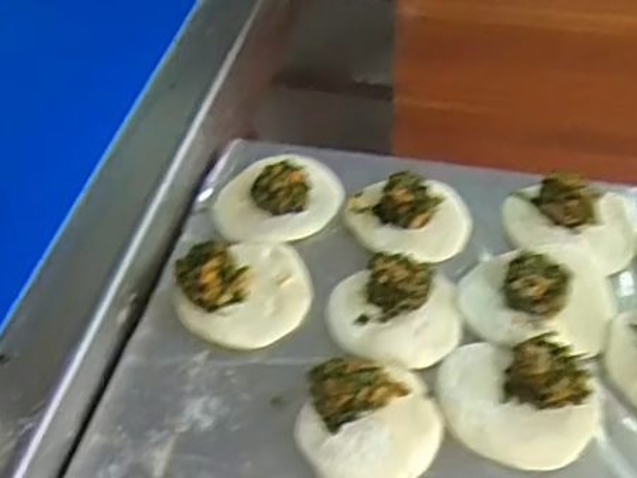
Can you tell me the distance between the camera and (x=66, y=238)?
22.11 inches

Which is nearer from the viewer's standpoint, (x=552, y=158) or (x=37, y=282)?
(x=37, y=282)

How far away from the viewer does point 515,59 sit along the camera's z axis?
1150 millimetres

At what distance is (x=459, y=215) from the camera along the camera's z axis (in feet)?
1.983

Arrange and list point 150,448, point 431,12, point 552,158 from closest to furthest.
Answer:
point 150,448
point 431,12
point 552,158

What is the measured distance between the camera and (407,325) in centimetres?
53.5

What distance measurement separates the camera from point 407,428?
0.489 m

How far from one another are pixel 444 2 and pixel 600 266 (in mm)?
634

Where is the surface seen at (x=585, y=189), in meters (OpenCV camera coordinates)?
(0.200, -0.037, 0.595)

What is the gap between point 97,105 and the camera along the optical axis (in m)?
0.890

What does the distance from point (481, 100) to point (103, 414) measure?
84.2 cm

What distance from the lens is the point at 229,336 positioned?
544 mm

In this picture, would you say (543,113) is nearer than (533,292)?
No

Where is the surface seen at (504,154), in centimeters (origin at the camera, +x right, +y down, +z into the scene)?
(29.0, -13.2, 124.1)

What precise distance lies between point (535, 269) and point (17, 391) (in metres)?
0.342

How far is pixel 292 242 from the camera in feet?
1.964

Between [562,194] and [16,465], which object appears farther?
[562,194]

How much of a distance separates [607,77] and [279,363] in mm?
832

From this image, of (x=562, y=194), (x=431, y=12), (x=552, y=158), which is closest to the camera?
(x=562, y=194)

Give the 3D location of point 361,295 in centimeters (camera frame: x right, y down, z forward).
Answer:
(3.1, 4.0, 56.0)

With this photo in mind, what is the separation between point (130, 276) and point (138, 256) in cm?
1.7

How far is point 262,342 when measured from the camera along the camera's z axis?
543 mm

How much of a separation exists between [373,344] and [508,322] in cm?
9.3
